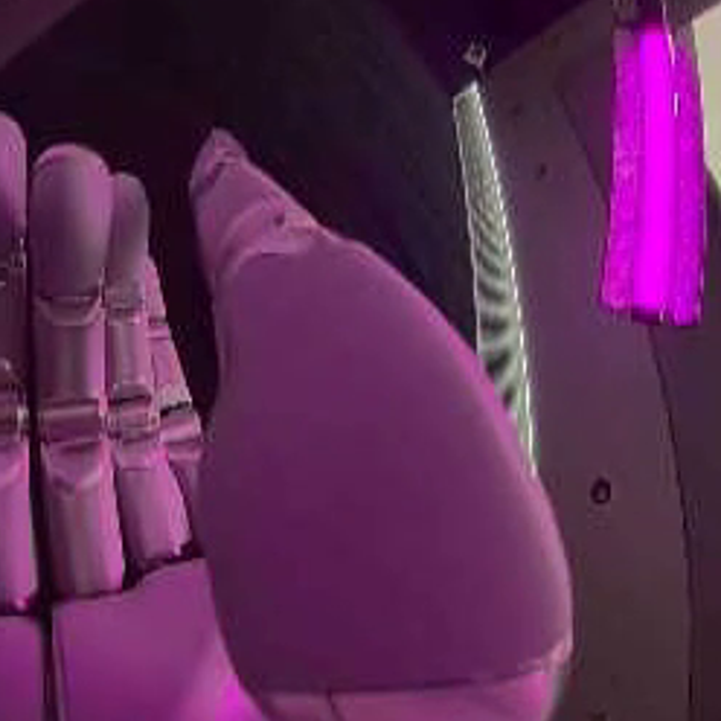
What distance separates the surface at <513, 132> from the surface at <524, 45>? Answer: Roughly 0.75 m in a straight line.
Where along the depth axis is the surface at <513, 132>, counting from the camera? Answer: Depth: 2.36 m.
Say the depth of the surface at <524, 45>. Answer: It's about 2.52 m away.
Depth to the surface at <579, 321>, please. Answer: I'd say 1.73 m.
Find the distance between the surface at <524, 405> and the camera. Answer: About 1.78 m from the camera.
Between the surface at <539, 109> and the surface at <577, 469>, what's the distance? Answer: I get 1.80 m.
